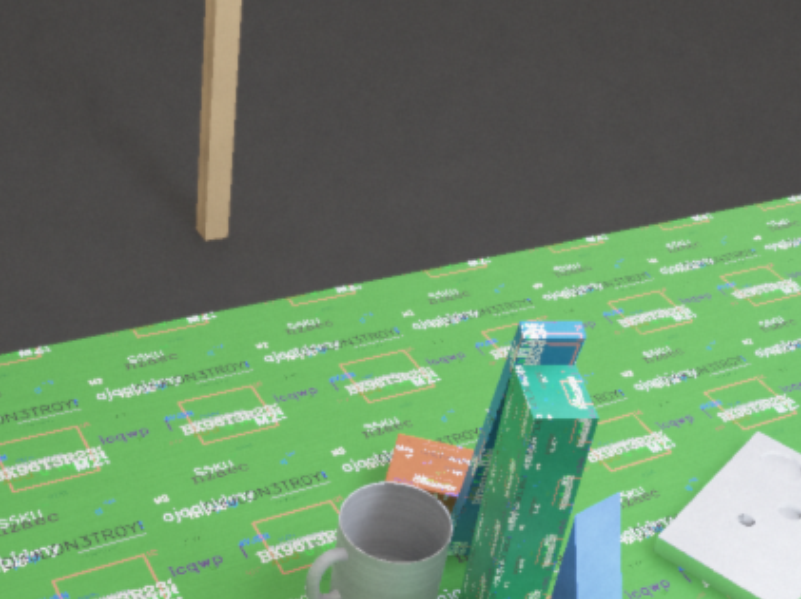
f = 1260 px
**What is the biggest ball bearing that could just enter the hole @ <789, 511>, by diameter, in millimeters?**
22

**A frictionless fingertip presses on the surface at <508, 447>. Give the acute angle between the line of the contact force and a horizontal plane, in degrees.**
0

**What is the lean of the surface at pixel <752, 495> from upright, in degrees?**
90

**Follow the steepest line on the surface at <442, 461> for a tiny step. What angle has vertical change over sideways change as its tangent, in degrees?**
0

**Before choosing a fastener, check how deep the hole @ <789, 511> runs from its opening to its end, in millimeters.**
7

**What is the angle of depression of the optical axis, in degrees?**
34

